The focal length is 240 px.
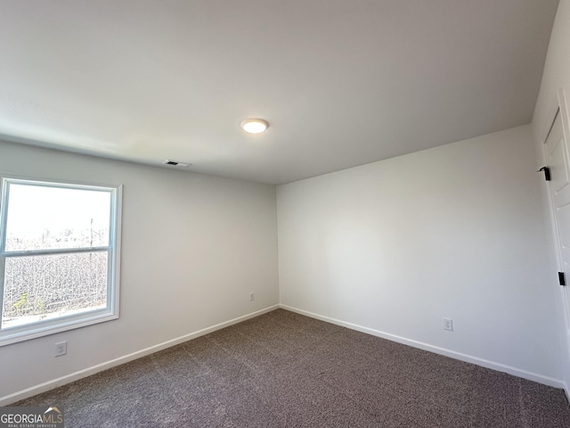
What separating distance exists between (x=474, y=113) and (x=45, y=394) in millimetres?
4806

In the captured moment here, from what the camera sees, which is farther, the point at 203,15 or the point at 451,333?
the point at 451,333

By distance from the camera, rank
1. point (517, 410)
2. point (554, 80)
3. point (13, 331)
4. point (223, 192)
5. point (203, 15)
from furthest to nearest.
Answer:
1. point (223, 192)
2. point (13, 331)
3. point (517, 410)
4. point (554, 80)
5. point (203, 15)

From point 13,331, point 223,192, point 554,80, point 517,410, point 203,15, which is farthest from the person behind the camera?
point 223,192

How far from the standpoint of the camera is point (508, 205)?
242cm

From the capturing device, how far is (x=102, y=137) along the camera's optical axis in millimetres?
2342

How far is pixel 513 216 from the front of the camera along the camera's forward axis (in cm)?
240

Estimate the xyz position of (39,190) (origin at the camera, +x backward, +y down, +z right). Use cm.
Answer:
(-257, -26, -266)

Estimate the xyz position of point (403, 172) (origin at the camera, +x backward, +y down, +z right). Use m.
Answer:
(-3.17, -0.55, 1.59)

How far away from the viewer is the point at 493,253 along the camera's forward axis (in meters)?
2.49

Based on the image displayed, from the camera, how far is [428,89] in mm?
1722

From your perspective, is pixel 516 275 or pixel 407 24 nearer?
pixel 407 24

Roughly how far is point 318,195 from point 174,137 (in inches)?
98.5

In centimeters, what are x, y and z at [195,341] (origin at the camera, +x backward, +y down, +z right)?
(-343, 184, -130)

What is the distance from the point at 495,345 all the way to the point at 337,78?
120 inches

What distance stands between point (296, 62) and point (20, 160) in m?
2.94

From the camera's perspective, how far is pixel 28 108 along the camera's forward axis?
1.79 meters

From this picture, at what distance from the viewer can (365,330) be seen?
3480 millimetres

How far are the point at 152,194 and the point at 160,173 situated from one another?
333mm

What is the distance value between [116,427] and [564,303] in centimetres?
362

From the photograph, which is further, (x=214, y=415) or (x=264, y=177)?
(x=264, y=177)

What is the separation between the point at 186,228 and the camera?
358cm

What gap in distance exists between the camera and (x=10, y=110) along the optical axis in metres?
1.80
